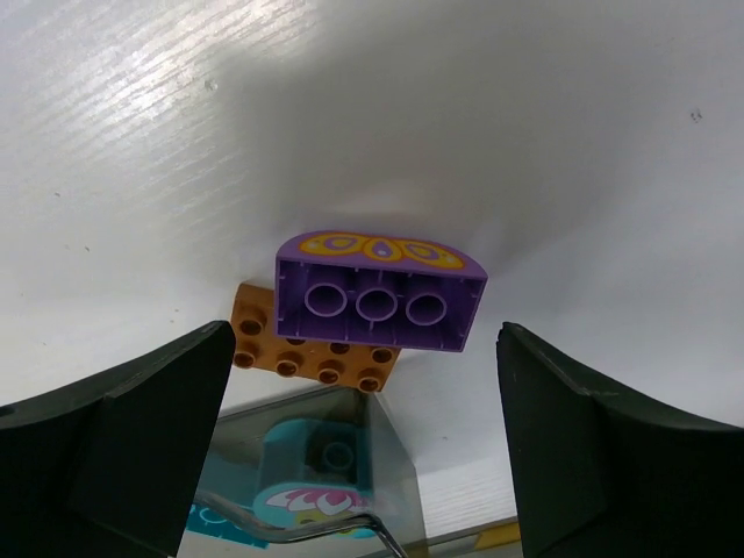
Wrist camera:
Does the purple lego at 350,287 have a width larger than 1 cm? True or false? true
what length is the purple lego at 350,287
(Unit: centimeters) 6.2
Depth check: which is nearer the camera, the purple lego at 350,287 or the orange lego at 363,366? purple lego
